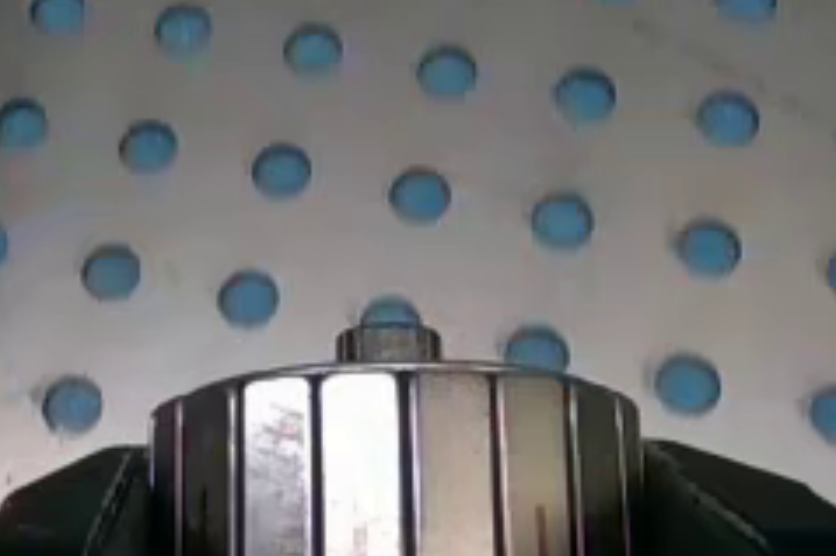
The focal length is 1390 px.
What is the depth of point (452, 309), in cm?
14.8
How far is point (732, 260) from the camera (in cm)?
14.9
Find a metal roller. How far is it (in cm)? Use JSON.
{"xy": [400, 533], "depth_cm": 8.9}
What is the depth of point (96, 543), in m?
0.083
